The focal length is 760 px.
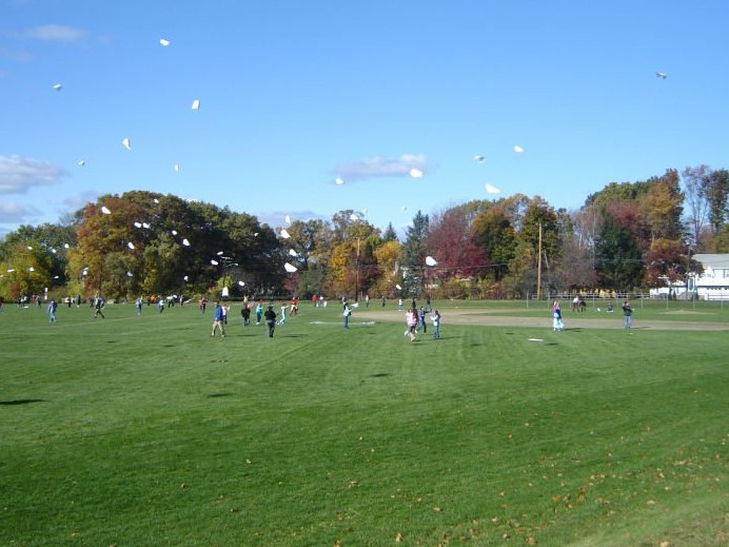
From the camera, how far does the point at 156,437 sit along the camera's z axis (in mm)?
16136

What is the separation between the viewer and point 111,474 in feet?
44.2

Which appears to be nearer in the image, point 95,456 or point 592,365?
point 95,456

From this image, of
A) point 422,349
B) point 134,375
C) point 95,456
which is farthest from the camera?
point 422,349

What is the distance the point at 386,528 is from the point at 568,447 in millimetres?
6308

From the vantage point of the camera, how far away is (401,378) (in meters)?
25.2

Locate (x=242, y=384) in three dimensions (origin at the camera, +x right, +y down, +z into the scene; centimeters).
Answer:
(-377, 343, 2350)

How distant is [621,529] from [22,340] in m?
33.9

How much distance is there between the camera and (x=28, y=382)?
76.0 feet

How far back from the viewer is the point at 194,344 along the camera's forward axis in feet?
119

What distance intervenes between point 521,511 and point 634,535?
7.99 feet

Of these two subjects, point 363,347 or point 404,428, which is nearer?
point 404,428

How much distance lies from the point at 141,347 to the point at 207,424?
59.0ft

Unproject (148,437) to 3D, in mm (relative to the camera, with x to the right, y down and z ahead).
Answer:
(-4615, 3506, 16116)

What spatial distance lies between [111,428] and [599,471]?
10351 mm

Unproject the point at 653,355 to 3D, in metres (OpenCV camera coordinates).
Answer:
(12.08, 3.44, 32.18)

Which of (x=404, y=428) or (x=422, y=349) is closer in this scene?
(x=404, y=428)

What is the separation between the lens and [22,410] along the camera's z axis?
18.6m

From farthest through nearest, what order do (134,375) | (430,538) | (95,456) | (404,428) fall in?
(134,375) → (404,428) → (95,456) → (430,538)

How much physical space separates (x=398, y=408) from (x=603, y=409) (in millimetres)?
5380

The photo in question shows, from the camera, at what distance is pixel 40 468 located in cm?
1371

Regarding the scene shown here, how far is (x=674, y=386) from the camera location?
24.0 metres

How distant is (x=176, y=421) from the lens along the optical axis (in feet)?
58.4
